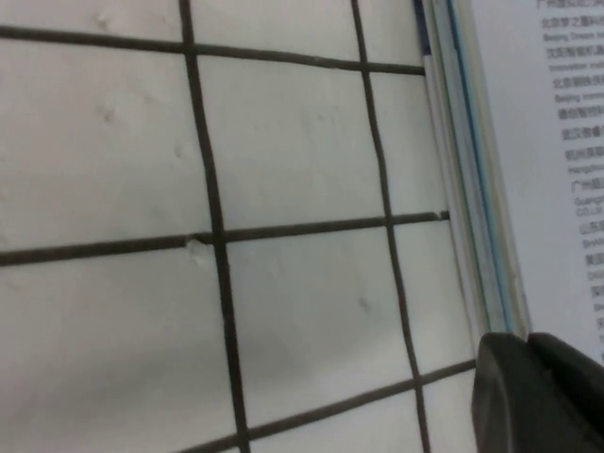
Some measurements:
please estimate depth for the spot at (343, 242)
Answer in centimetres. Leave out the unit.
15.2
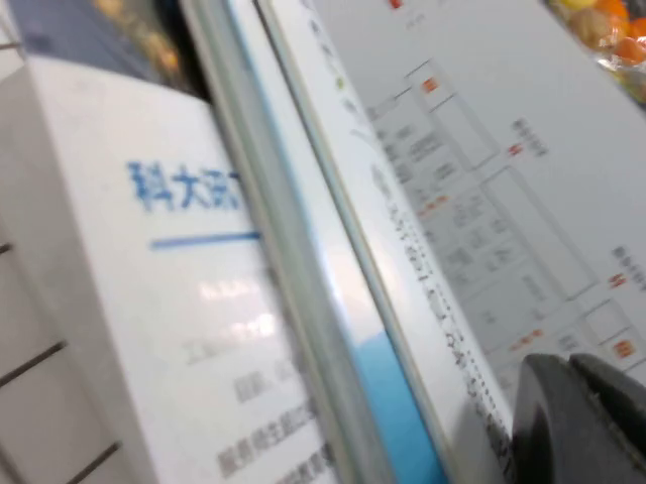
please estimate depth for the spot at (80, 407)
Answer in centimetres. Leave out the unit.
21.2
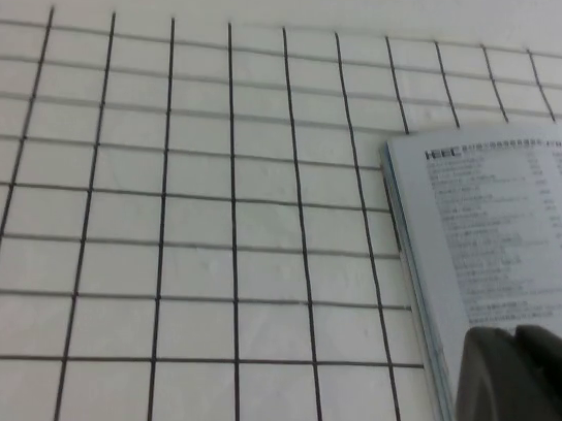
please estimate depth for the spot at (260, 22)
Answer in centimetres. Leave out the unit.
56.9
